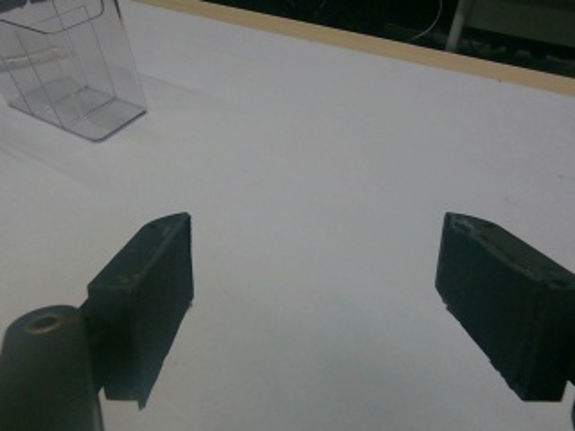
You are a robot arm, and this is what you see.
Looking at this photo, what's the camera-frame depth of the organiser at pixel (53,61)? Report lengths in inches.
Approximately 10.2 in.
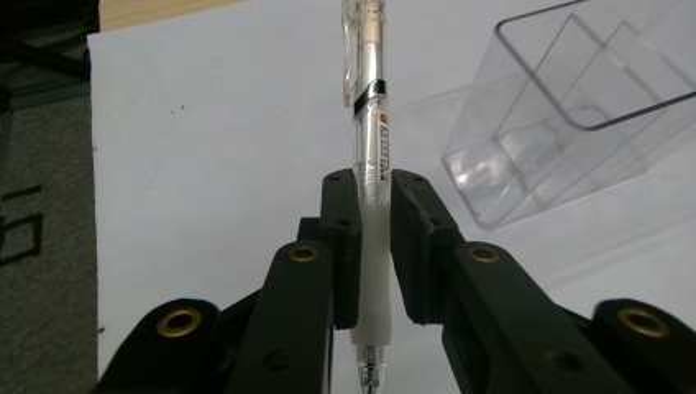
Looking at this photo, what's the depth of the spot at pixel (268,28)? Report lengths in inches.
Approximately 11.6 in.
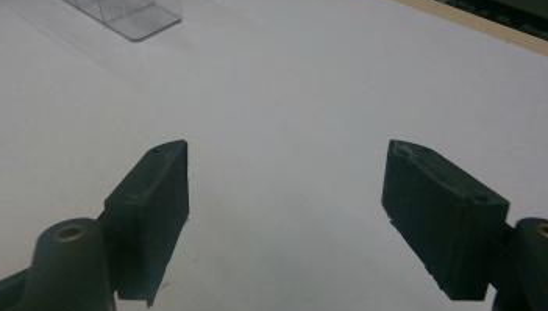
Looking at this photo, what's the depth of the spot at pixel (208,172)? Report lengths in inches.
Approximately 8.1 in.
